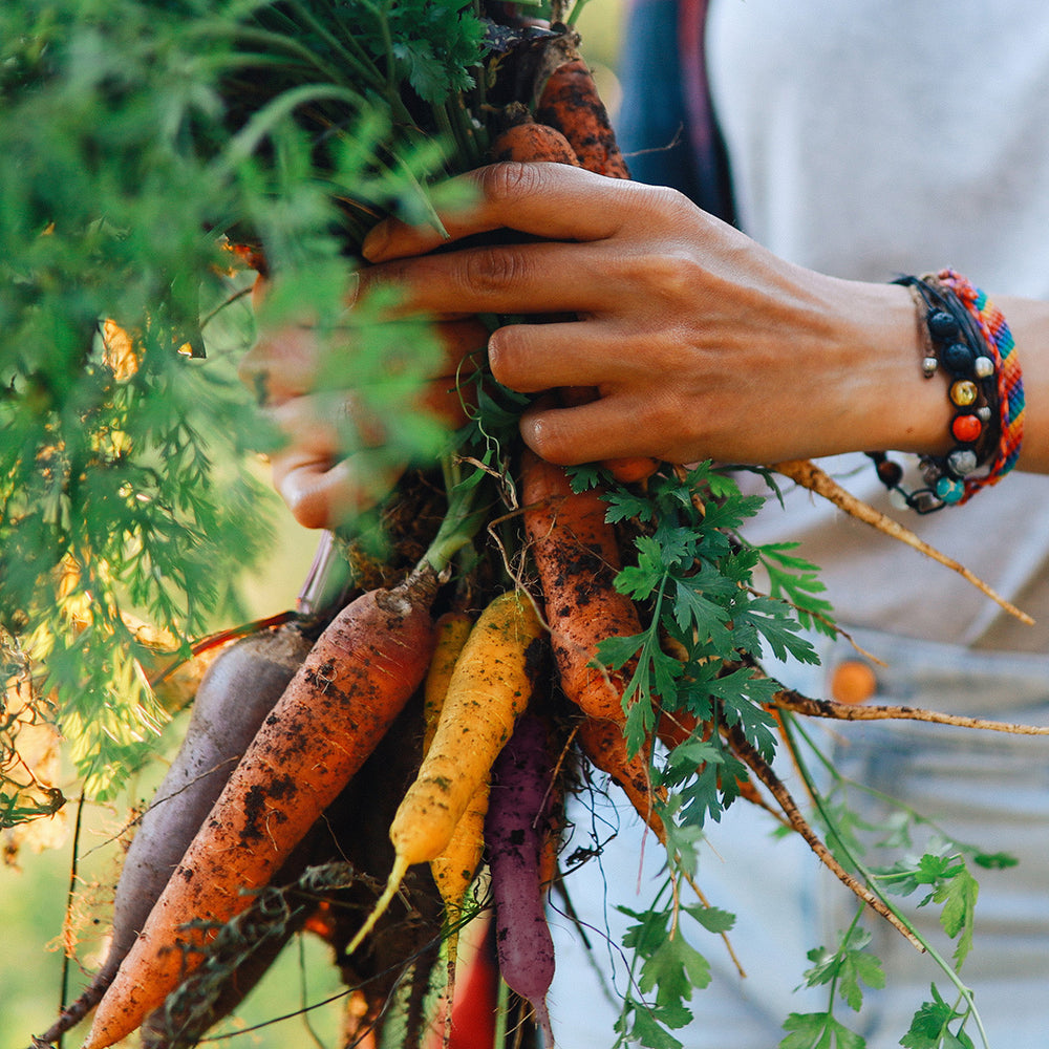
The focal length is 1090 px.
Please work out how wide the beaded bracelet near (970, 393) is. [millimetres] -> Looks like 71mm.
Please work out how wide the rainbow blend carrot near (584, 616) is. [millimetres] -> Looks like 26mm.
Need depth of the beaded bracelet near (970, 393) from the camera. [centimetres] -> Somewhere near 34.1cm.
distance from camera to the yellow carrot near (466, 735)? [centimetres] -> Close to 31.4cm.
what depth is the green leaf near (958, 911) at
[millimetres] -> That's 302mm.
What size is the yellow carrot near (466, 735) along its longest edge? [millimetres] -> Probably 116mm.
